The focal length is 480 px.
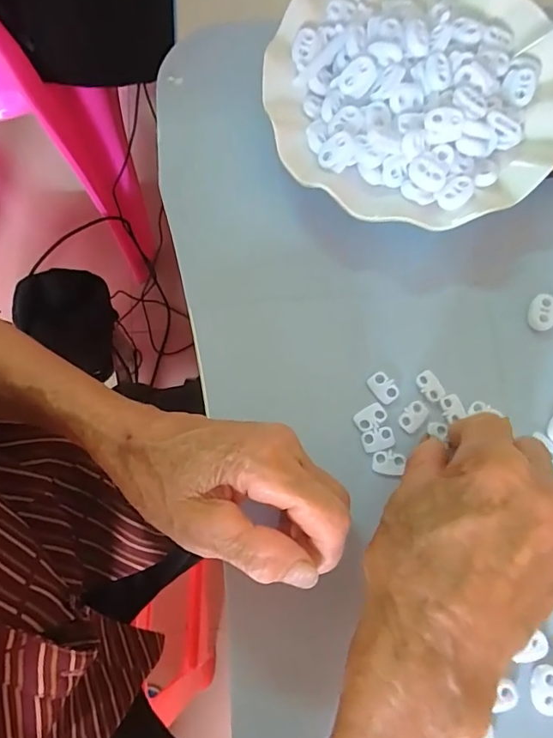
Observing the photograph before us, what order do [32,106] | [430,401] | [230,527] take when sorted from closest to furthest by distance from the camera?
1. [230,527]
2. [430,401]
3. [32,106]

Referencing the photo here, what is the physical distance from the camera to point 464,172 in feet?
0.965

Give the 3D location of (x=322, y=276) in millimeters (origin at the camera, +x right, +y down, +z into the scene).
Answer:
(27, -54, 294)

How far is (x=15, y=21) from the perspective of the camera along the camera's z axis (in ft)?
2.017

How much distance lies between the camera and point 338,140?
0.956 feet

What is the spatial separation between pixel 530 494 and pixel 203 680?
0.807m

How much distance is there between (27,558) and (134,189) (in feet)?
2.444

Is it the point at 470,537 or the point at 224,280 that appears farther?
the point at 224,280

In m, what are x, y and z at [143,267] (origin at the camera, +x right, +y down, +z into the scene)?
(-0.280, -0.210, 1.018)

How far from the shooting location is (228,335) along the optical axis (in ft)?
0.995

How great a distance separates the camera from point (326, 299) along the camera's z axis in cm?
29.7

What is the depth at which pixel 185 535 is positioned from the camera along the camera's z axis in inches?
7.81

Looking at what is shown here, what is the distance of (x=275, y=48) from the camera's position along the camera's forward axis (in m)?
0.310

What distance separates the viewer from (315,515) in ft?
0.654

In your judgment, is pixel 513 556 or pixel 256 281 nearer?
pixel 513 556

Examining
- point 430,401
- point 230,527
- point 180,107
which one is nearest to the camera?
point 230,527

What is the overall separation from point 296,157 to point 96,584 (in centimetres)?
36.0

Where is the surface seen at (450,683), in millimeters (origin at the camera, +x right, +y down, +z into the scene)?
(61, 110, 165)

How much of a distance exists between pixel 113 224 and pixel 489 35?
751mm

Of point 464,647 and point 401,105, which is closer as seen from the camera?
point 464,647

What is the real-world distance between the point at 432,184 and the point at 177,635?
2.125 ft

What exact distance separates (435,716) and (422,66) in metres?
0.331

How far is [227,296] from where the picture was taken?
296 mm
